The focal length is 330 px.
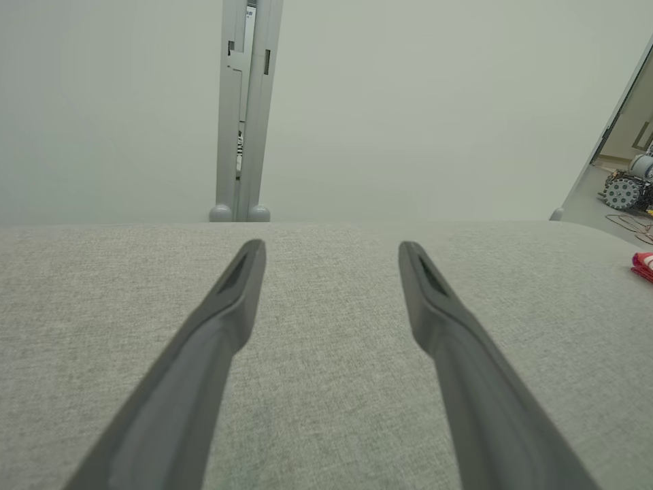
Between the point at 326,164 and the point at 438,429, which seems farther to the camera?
the point at 326,164

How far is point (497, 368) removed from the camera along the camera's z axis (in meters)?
0.06

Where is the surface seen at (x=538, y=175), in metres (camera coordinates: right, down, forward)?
(0.578, -0.191, 0.897)

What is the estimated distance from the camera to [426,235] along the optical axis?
0.34m

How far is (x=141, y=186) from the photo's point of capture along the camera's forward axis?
52.5cm

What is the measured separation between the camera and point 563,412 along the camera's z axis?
17.1cm

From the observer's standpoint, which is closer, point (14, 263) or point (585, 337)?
point (14, 263)

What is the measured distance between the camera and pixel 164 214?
563mm

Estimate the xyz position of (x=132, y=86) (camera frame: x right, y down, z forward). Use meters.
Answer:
(-0.275, -0.225, 0.449)

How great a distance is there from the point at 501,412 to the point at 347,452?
95 mm

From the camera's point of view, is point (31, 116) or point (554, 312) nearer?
point (554, 312)

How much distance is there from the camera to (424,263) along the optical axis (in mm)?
94

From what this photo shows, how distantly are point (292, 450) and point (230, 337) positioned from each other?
80mm

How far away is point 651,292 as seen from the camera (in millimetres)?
327

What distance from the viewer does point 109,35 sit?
1.341ft

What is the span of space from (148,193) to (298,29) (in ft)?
1.16

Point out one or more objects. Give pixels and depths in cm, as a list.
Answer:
- grey post (237, 109): 51.9 cm

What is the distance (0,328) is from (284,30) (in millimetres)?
501
